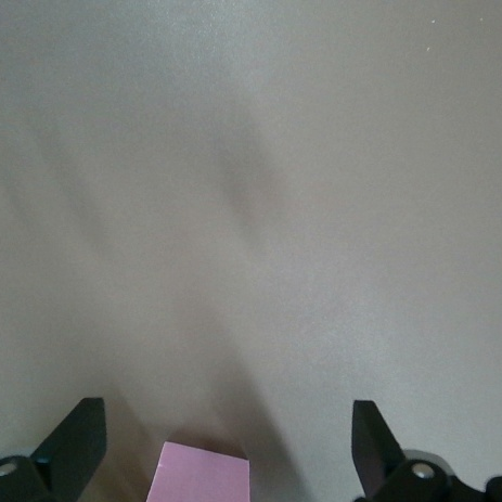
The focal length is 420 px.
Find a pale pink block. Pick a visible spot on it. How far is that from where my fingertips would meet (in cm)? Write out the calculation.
Where the fingertips would meet: pixel (228, 423), depth ≈ 16.4 cm
Pale pink block: pixel (197, 483), depth ≈ 26.4 cm
Ahead = object depth - fingertip depth = 26.4 - 16.4 = 10.0 cm
Right of the fingertips ≈ -2.6 cm
Down from the fingertips ≈ 7.5 cm
Total distance = √(ahead² + right² + down²) = √(10.0² + (-2.6)² + 7.5²) = 12.8 cm
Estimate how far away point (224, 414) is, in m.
0.291
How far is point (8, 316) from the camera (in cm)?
27.2
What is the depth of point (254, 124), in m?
0.252
